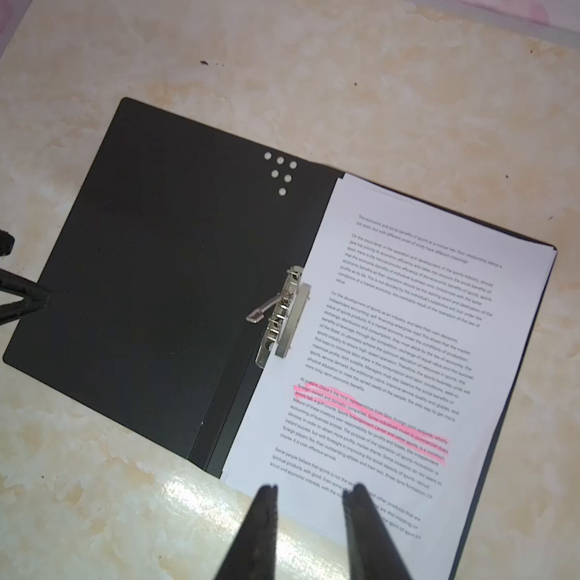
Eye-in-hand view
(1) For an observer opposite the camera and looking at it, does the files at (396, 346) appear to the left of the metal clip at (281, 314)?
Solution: yes
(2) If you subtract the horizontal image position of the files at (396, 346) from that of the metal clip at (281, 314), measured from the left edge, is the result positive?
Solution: no
